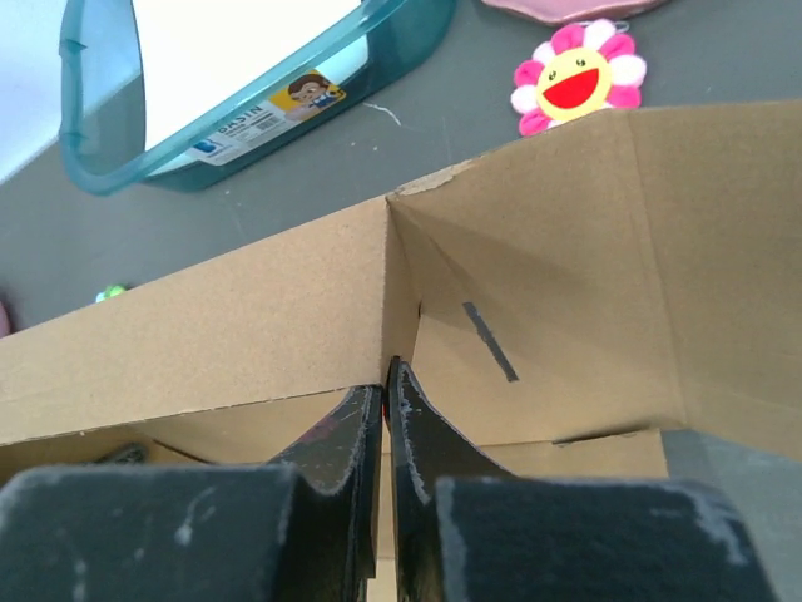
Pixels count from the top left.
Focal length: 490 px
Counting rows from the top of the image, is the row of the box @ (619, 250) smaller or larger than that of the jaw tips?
Smaller.

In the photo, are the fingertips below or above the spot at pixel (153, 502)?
Above.

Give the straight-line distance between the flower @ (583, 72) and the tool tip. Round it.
Around 22 cm.

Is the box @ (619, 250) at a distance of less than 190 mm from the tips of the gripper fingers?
Yes.

